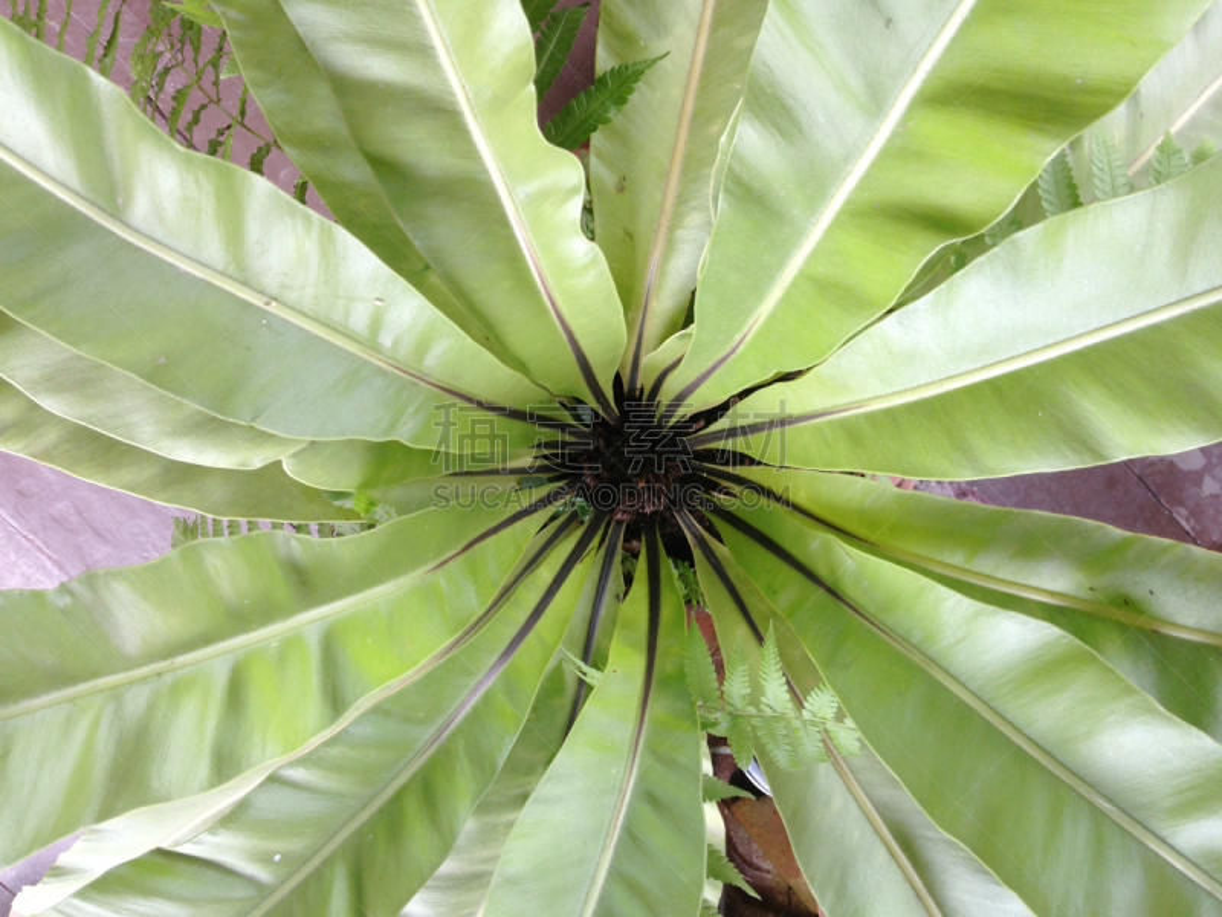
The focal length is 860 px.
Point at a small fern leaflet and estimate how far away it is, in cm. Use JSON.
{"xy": [596, 104], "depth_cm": 48.1}
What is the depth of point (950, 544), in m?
0.497
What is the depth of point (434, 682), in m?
0.492
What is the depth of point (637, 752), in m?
0.466
